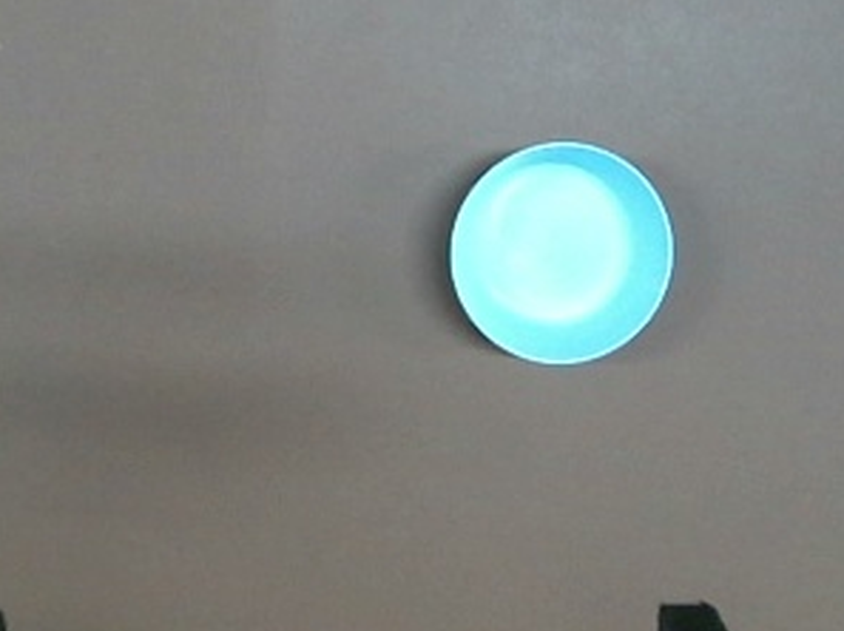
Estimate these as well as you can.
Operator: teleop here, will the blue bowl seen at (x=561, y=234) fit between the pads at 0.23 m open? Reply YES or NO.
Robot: YES
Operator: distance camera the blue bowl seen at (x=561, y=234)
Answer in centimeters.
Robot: ~62.8 cm
